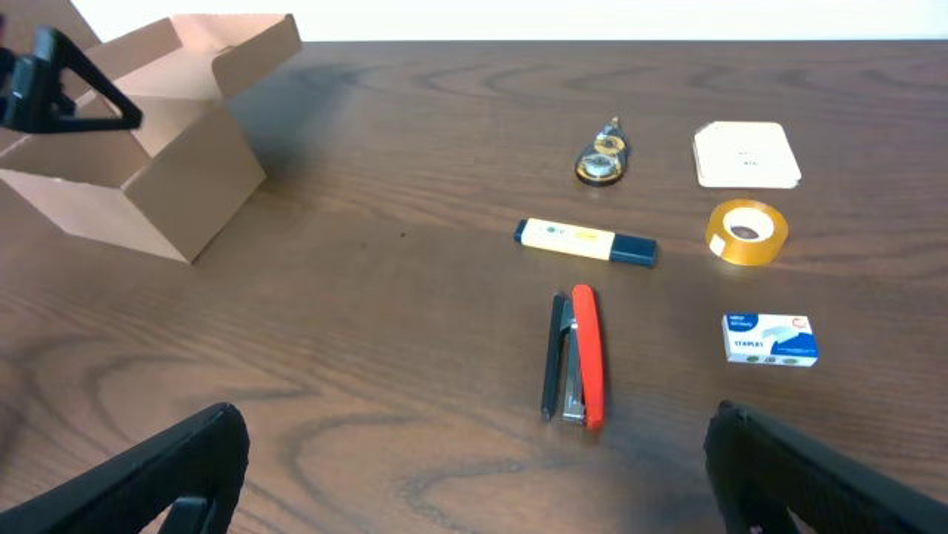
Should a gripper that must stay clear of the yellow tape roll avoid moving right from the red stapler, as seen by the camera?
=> Yes.
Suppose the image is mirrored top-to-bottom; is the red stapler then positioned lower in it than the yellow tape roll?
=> No.
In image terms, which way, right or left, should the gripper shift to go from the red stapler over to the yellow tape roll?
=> Right.
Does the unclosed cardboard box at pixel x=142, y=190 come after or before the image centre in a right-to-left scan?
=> After.
